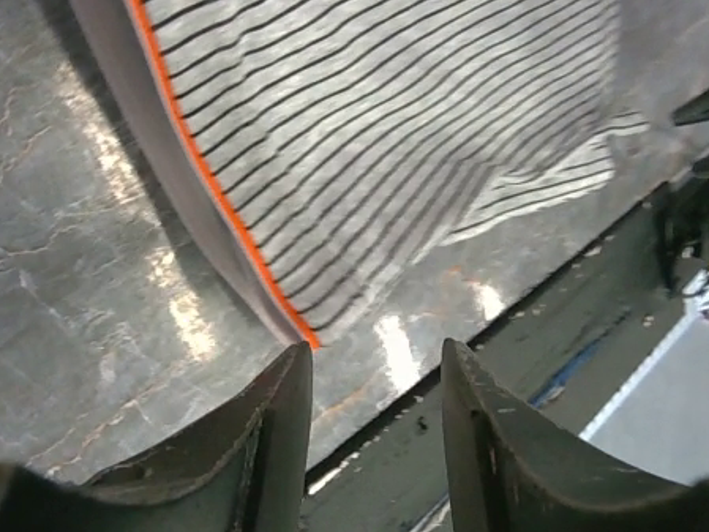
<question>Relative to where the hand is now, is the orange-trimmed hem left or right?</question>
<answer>left</answer>
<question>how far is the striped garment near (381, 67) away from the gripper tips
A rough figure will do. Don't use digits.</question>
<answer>one hundred twenty-five millimetres</answer>
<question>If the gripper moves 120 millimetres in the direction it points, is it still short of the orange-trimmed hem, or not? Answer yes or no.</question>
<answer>no</answer>
